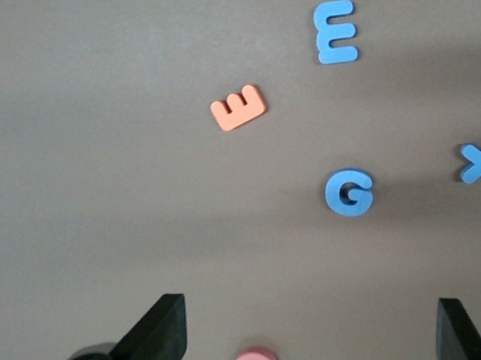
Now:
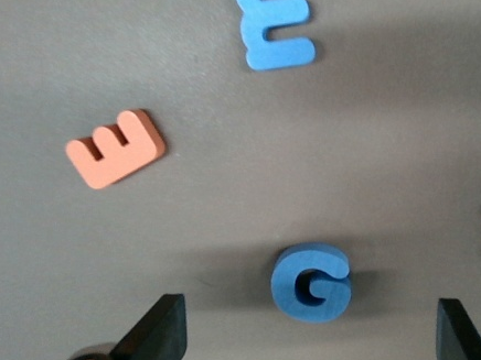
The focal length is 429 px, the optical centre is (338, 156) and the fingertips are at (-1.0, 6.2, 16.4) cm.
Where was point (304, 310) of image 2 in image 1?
[344, 208]
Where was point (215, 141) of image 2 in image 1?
[296, 105]
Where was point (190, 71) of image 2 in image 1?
[283, 63]
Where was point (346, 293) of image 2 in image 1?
[370, 197]
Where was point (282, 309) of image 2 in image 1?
[331, 207]
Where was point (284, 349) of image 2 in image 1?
[330, 234]
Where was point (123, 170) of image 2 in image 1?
[242, 120]
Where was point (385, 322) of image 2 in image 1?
[393, 217]
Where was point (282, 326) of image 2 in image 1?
[331, 218]
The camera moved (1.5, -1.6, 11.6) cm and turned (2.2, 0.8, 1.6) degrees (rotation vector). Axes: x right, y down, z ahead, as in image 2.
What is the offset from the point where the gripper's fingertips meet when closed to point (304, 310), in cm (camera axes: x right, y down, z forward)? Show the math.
Same point in image 1: (344, 208)
Lens distortion: small
Corrected for the turn = (344, 208) rotated by (-2.2, -0.8, -1.6) degrees = (340, 225)
Parallax in y = 225 - 310 = -85 px
Pixels from centre = 225 - 156 = 69 px
Depth = (focal length * move down - pixels from centre * move ahead) / parallax = (429 * (-1.6) - 69 * 11.6) / (-85) = (-686.4 - 800.4) / (-85) = -1486.8 / (-85) = 17.5 cm
Right of the camera = (x - centre x) * depth / focal length = (304 - 338) * 17.5 / 429 = -1.4 cm
Down from the camera = (y - centre y) * depth / focal length = (310 - 156) * 17.5 / 429 = 6.3 cm
Offset = (right, down, depth) - fingertips = (-1.4, 6.3, 17.5) - (-1.0, 6.2, 16.4) = (-0.4, 0.1, 1.1) cm
Would closing now pinch that exact spot? maybe
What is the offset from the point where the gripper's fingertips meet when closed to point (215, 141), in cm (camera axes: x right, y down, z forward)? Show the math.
Same point in image 1: (296, 105)
Lens distortion: small
Corrected for the turn = (296, 105) rotated by (-2.2, -0.8, -1.6) degrees = (289, 123)
Parallax in x = 289 - 215 = 74 px
Pixels from centre = 289 - 338 = -49 px
Depth = (focal length * move right - pixels from centre * move ahead) / parallax = (429 * 1.5 - (-49) * 11.6) / 74 = (643.5 - (-568.4)) / 74 = 1211.9 / 74 = 16.4 cm
Right of the camera = (x - centre x) * depth / focal length = (215 - 338) * 16.4 / 429 = -4.7 cm
Down from the camera = (y - centre y) * depth / focal length = (141 - 156) * 16.4 / 429 = -0.6 cm
Offset = (right, down, depth) - fingertips = (-4.7, -0.6, 16.4) - (-1.0, 6.2, 16.4) = (-3.7, -6.8, 0.0) cm
Would closing now pinch that exact spot? no
